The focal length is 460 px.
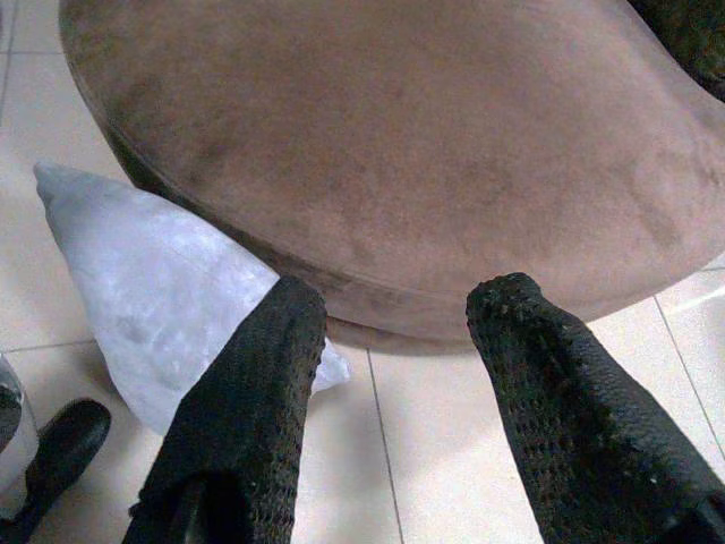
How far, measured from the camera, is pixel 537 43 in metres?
0.470

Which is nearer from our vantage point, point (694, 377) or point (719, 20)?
point (719, 20)

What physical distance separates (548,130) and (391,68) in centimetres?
15.8

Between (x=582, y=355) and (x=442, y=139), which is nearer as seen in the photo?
(x=582, y=355)

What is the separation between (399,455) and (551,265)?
1.376 ft

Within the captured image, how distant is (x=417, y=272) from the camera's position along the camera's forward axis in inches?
15.50

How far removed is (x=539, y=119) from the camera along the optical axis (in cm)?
42.4

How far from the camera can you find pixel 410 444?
2.284ft

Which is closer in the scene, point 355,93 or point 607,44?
point 355,93

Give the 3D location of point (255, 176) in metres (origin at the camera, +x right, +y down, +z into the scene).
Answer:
(-0.088, -0.077, 0.375)

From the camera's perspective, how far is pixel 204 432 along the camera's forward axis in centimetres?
5.9

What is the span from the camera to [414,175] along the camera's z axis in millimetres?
383

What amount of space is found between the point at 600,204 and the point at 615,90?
14.9 centimetres

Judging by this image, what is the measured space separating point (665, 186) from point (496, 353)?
45.5cm

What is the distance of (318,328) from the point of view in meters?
0.094

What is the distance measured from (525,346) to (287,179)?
323 millimetres

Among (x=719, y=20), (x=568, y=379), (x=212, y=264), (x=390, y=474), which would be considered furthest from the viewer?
(x=390, y=474)

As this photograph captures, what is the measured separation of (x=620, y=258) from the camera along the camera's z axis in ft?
1.374

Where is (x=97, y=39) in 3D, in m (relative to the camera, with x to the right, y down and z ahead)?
(-0.249, -0.217, 0.425)

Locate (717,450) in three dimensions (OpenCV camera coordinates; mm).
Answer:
(620, 315, 790)

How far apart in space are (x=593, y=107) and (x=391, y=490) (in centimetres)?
56.6

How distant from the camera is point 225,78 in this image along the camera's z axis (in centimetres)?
39.4

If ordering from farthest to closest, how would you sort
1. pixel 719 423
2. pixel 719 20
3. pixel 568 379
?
pixel 719 423 > pixel 719 20 > pixel 568 379
